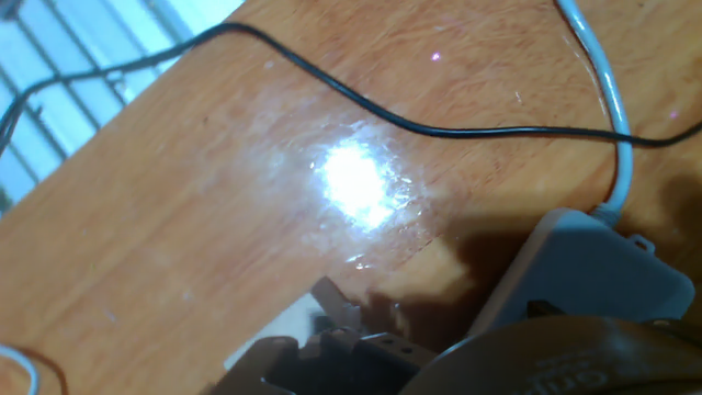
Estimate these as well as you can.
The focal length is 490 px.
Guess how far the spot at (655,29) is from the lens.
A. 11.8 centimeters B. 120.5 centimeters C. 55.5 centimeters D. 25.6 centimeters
D. 25.6 centimeters
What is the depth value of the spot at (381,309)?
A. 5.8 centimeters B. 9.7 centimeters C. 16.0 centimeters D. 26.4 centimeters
D. 26.4 centimeters
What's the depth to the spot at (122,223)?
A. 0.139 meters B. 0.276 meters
B. 0.276 meters
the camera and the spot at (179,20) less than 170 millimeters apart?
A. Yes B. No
B. No
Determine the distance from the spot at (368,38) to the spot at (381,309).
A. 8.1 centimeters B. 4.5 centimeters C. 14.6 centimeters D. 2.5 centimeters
C. 14.6 centimeters
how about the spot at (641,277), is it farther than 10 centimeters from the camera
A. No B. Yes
B. Yes
